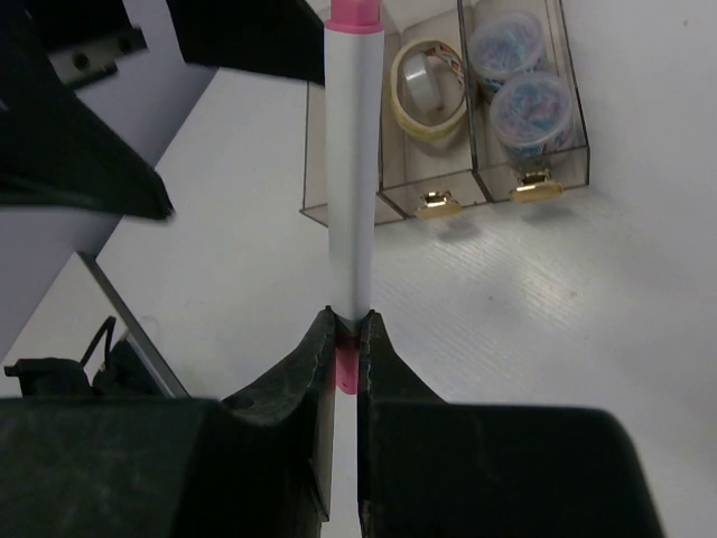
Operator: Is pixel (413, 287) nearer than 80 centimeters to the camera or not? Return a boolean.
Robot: True
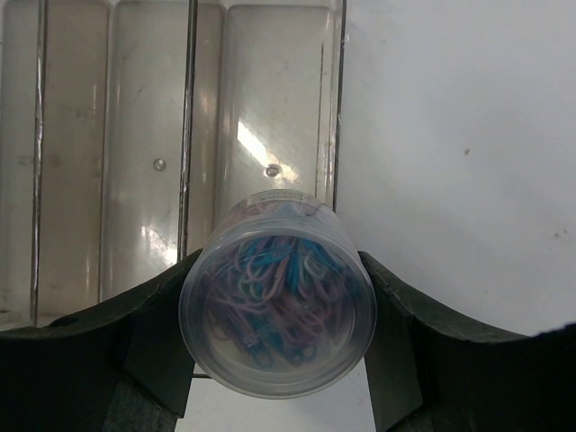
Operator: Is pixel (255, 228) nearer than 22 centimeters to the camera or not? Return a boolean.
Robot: True
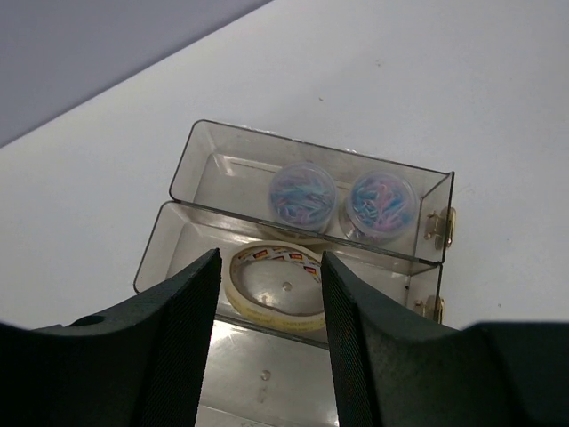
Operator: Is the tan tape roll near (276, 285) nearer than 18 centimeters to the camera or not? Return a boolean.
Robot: False
